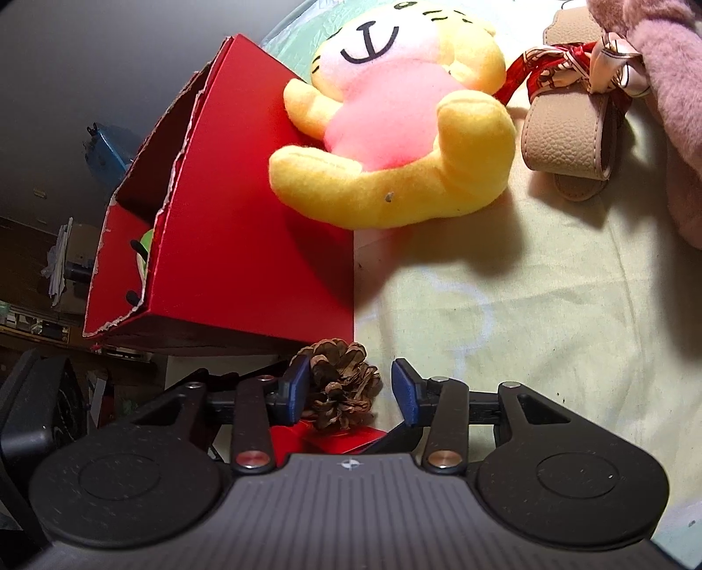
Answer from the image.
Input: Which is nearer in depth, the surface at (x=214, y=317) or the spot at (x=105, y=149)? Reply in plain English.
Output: The closer one is the surface at (x=214, y=317).
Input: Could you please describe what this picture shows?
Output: The picture shows a gripper with blue-tipped fingers near a brown pine cone-like object, with an open box, a plush toy and a beige strapped item resting on a pale cloth.
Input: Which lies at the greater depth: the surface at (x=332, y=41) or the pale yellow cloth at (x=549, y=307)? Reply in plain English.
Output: The surface at (x=332, y=41) is deeper.
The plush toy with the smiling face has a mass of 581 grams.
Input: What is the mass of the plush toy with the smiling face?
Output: 581 grams
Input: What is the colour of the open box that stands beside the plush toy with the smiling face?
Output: Red
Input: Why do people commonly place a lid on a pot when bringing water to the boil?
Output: A lid traps heat and steam, so the water boils sooner.
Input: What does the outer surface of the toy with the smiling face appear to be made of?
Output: It appears to be made of soft plush fabric.
